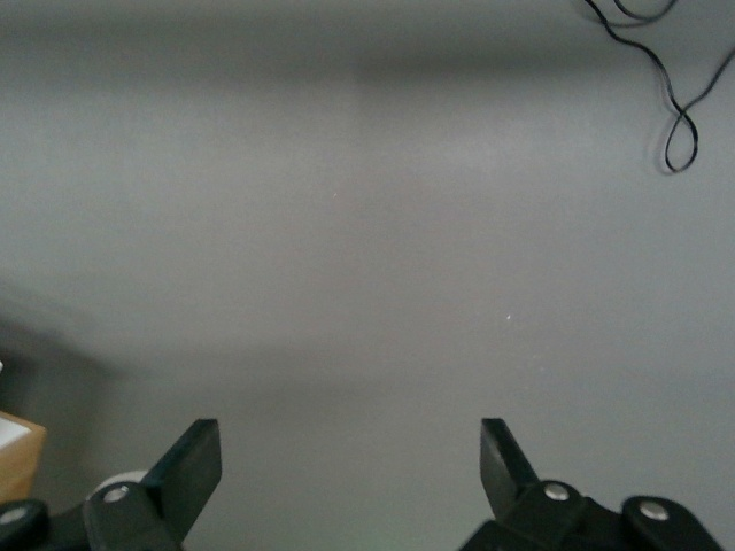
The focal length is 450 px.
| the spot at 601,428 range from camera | 0.618 m |
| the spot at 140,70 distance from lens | 0.580 m |
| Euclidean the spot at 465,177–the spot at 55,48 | 0.567 m |
